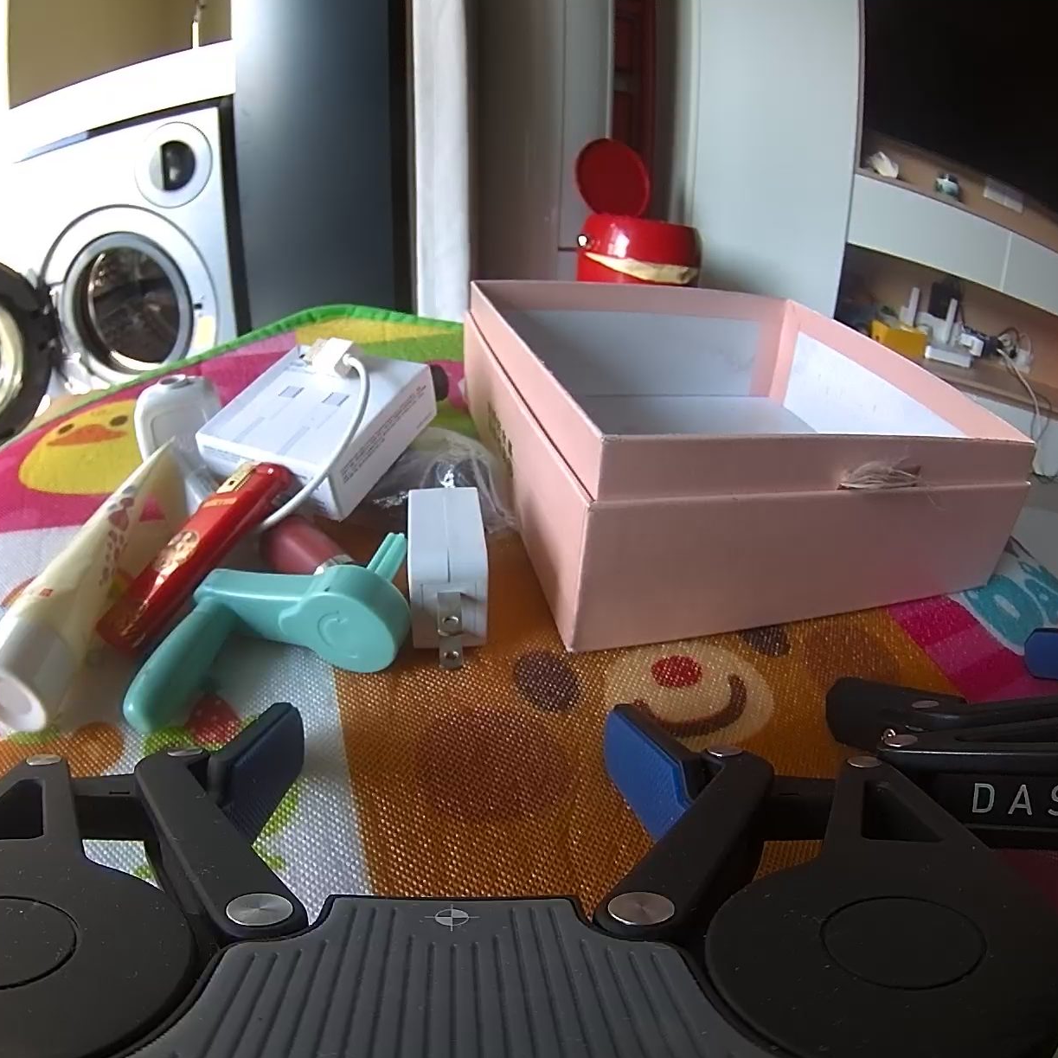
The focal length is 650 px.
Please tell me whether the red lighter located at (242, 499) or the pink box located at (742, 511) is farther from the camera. The red lighter.
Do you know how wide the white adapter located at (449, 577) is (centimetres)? 2.1 centimetres.
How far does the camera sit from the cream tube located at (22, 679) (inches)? 5.6 inches.
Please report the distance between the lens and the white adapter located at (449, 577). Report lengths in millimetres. 170 millimetres.
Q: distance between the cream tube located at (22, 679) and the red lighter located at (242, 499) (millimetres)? 94 millimetres.
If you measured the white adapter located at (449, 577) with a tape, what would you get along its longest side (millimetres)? 54 millimetres.
